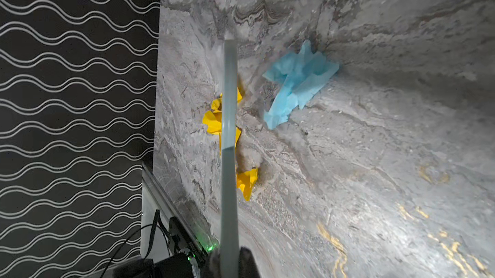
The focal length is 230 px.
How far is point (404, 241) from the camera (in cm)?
15.3
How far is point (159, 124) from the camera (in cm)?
50.2
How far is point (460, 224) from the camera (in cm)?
13.0
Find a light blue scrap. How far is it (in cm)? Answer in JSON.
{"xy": [303, 71], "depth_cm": 18.3}
